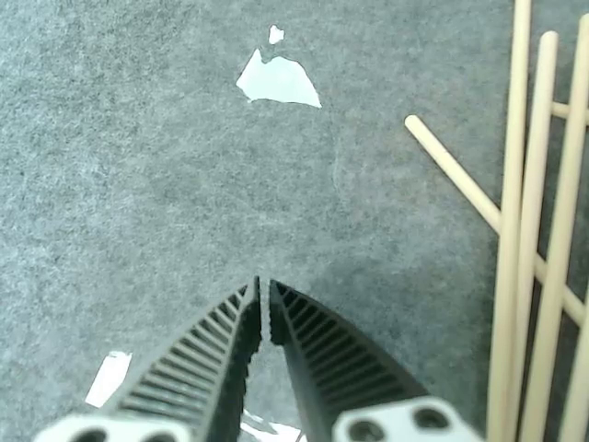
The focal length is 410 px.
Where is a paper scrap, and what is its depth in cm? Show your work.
Location: (281, 80)
Opposite edges: (241, 73), (310, 80)
Span in the image = √((310 - 241)² + (80 - 73)²) = 69 px
Actual span ≈ 3.2 cm
Distance = focal length × actual span / span in the image = 410 × 3.2 / 69 = 19.0 cm
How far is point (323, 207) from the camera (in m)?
0.166
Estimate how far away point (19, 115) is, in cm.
21.3
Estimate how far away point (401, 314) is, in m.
0.150
